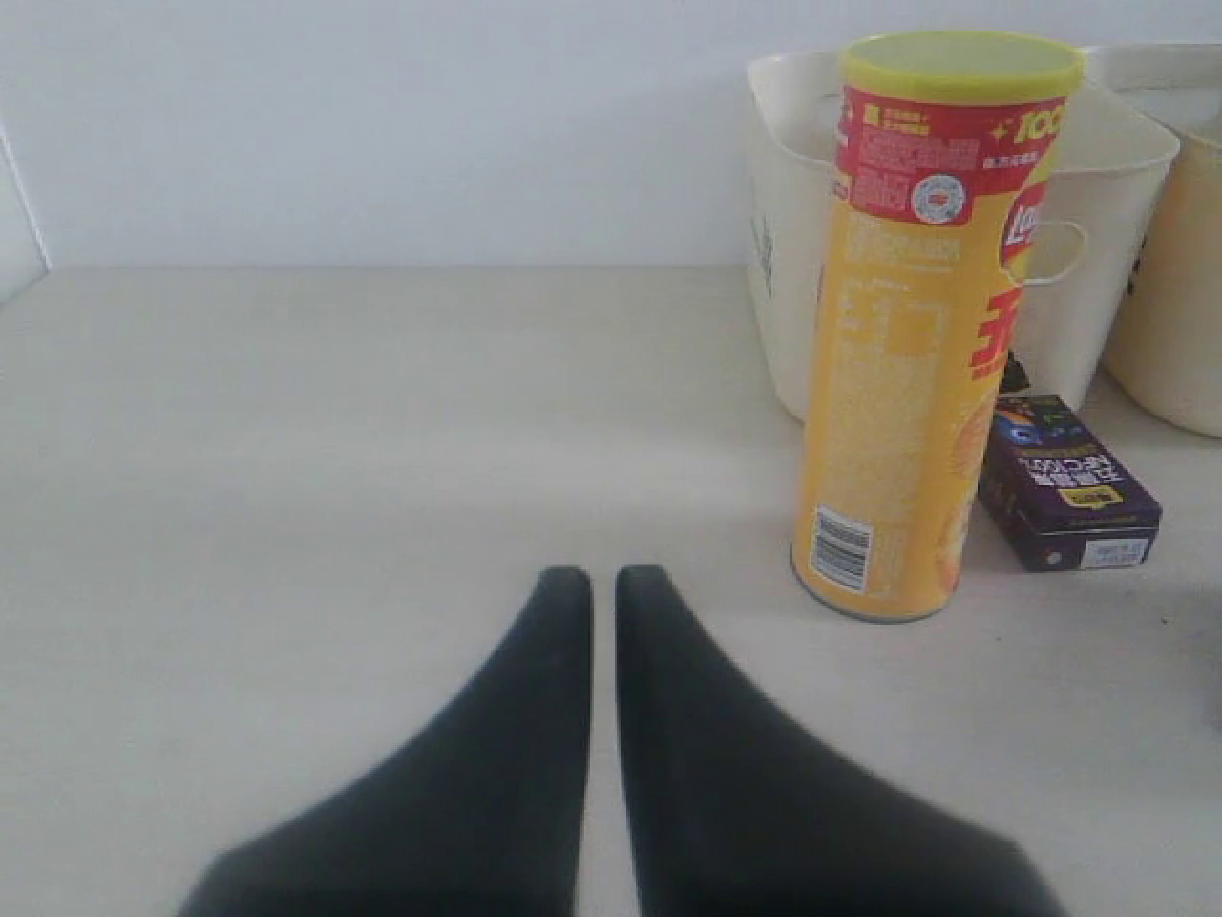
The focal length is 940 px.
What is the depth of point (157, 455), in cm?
48.3
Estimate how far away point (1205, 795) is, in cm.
29.9
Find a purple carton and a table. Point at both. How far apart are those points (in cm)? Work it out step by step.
Purple carton: at (1066, 509), depth ≈ 37.0 cm
Table: at (289, 419), depth ≈ 51.0 cm
Gap in the image plane ≈ 35.3 cm
Depth gap = 51.0 - 37.0 = 14.0 cm
Total distance = sqrt(gap in the image plane^2 + depth gap^2) = sqrt(35.3^2 + 14.0^2) = 38.0 cm
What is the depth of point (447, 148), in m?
0.637
